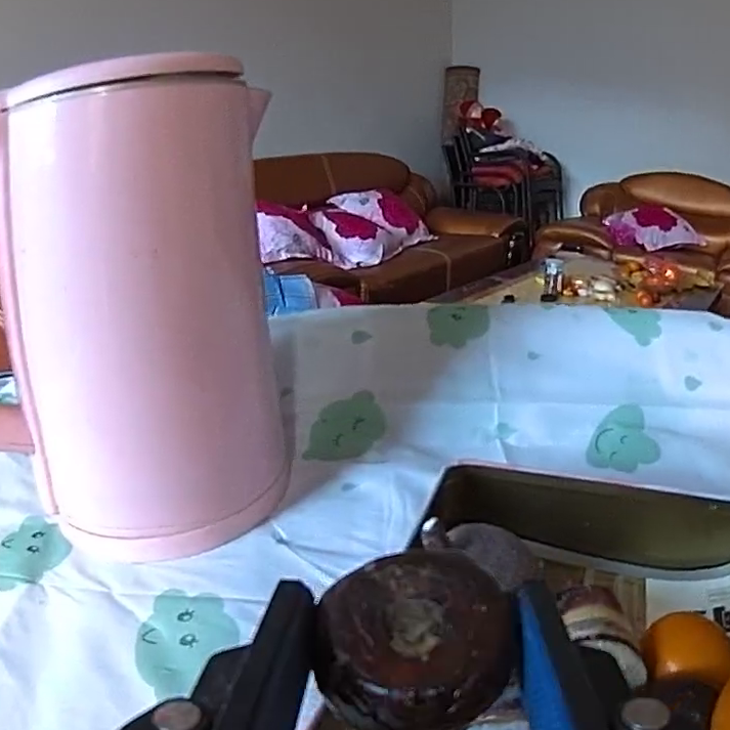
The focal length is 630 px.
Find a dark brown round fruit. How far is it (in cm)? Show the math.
Pixel: (415, 633)
Opposite edges: (313, 646), (514, 646)
Span in the image = 514 - 313 = 201 px
Actual span: about 3.5 cm
Depth = focal length * actual span / span in the image = 630 * 3.5 / 201 = 11.0 cm
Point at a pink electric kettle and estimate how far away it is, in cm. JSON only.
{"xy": [119, 171], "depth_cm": 21.4}
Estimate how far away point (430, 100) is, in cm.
407.7
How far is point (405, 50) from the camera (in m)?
3.710
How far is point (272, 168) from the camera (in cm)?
276.6
